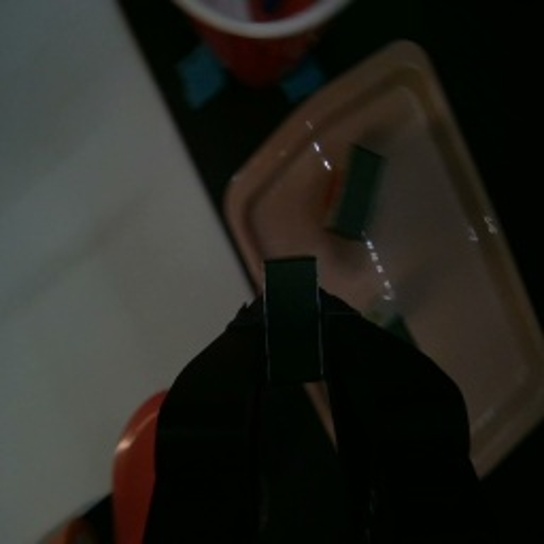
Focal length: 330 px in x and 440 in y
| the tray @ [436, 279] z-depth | 22.4 centimeters |
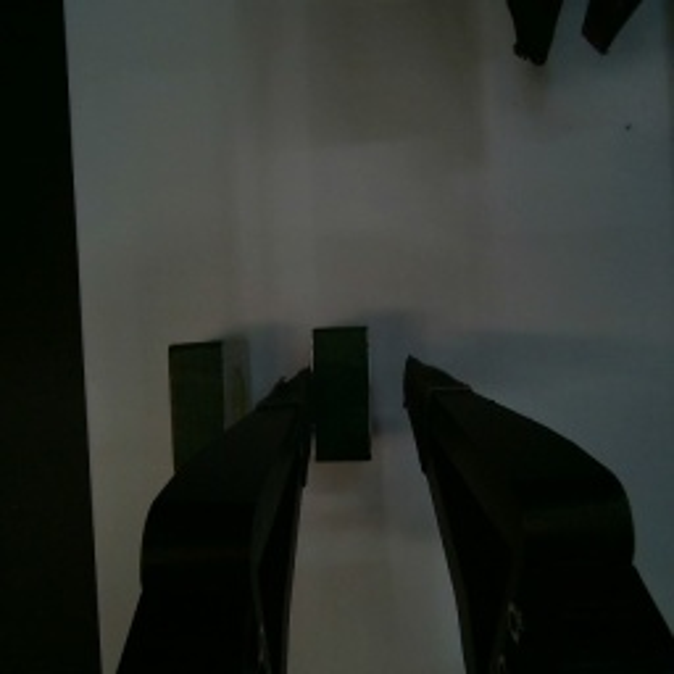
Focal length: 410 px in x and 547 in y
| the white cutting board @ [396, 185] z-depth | 18.1 centimeters |
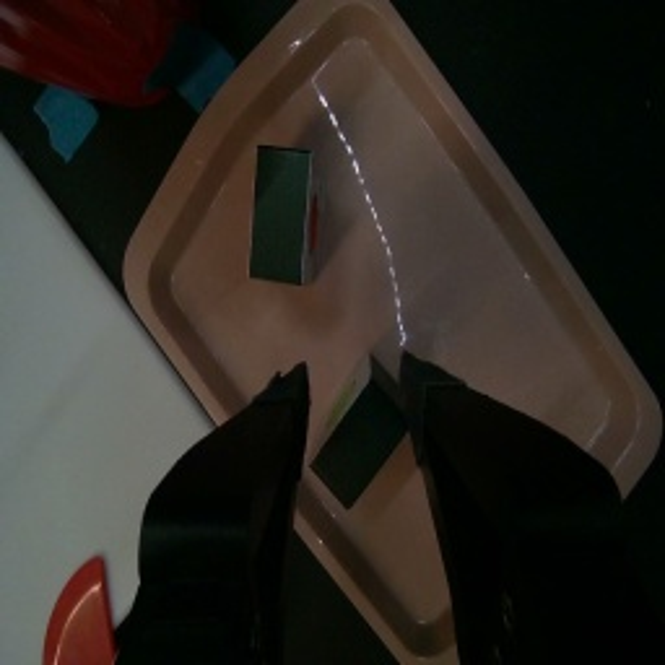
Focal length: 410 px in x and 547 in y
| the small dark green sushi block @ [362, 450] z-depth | 15.6 centimeters |
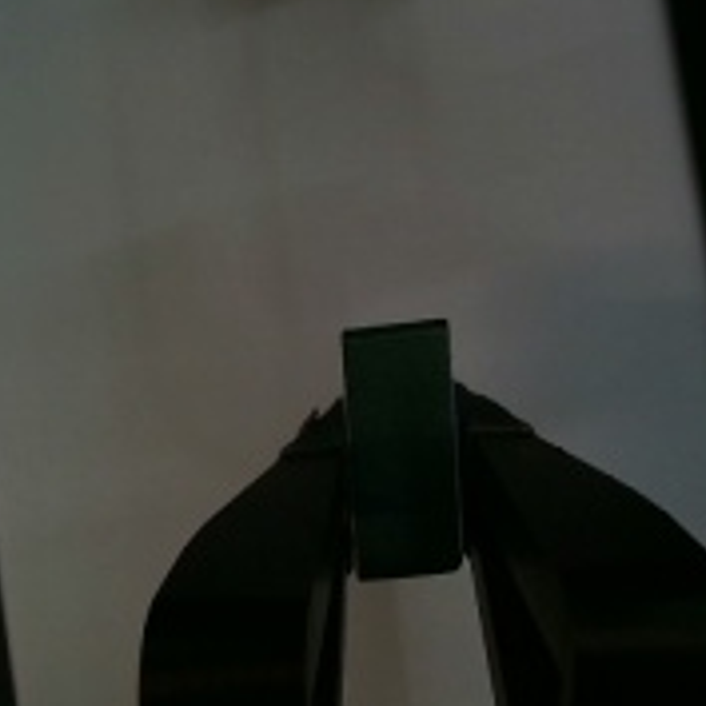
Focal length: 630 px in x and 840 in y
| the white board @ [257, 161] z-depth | 22.6 centimeters |
